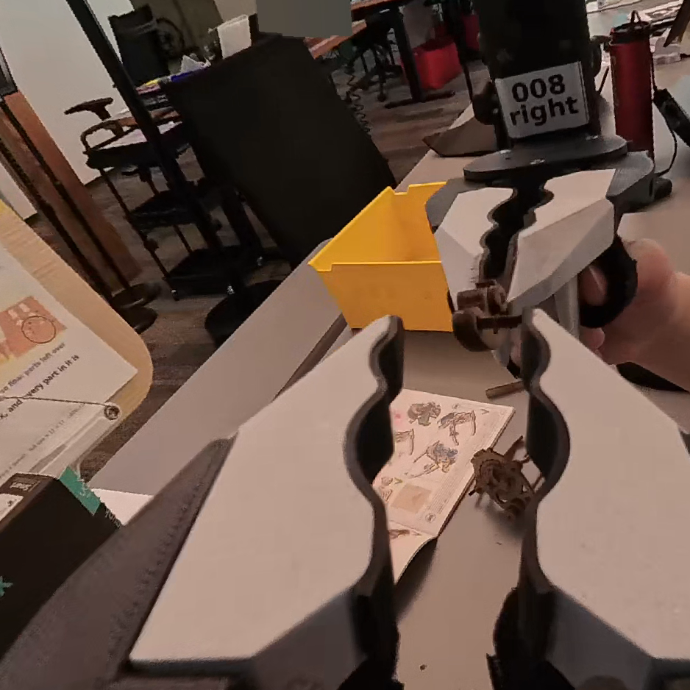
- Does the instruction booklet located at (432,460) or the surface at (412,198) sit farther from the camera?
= surface at (412,198)
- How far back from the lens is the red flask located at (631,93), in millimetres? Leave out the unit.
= 871
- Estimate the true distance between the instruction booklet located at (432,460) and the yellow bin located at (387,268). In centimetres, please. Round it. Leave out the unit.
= 23
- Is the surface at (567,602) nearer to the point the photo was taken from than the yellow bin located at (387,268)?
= yes
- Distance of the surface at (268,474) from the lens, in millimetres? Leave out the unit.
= 91
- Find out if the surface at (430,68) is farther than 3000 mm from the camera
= yes
